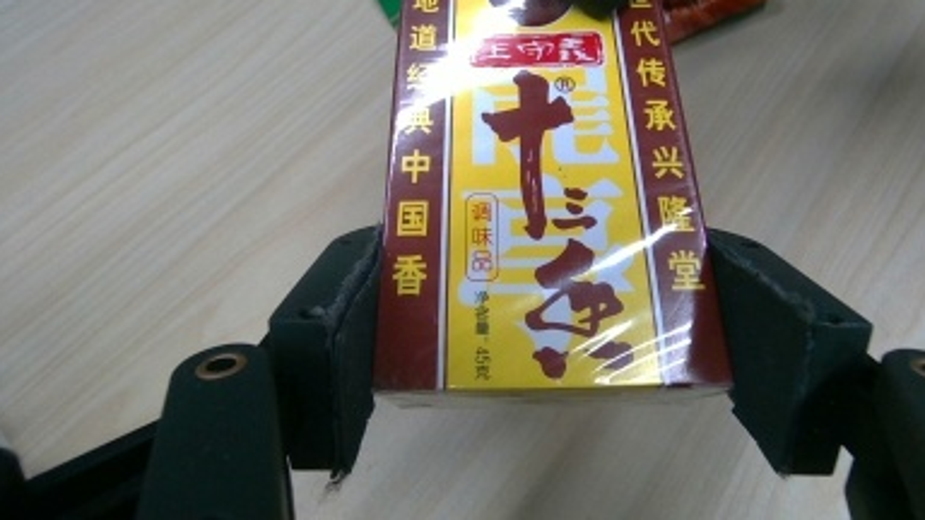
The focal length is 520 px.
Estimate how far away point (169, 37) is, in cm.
29.1
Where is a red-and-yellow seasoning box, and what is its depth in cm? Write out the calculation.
Location: (548, 287)
Edge pixels: (391, 170), (692, 170)
Span in pixels = 692 - 391 = 301 px
Physical span ≈ 5.0 cm
Depth = focal length × physical span / span in pixels = 520 × 5.0 / 301 = 8.6 cm
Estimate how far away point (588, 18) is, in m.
0.101
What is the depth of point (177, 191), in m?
0.226
